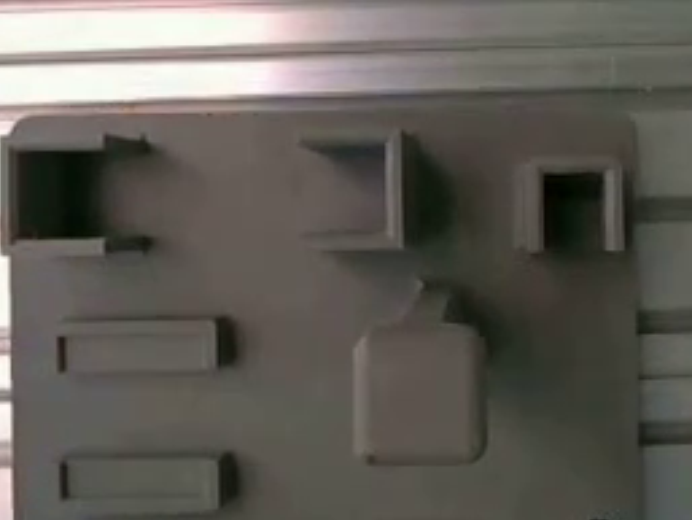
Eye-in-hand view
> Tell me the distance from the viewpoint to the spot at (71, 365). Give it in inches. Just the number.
15.0
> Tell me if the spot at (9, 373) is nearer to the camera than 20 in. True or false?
true
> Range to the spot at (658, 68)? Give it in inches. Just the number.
14.4
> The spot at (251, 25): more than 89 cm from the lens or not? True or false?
false
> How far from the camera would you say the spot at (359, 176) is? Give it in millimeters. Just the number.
374
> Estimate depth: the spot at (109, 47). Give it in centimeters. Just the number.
39.0
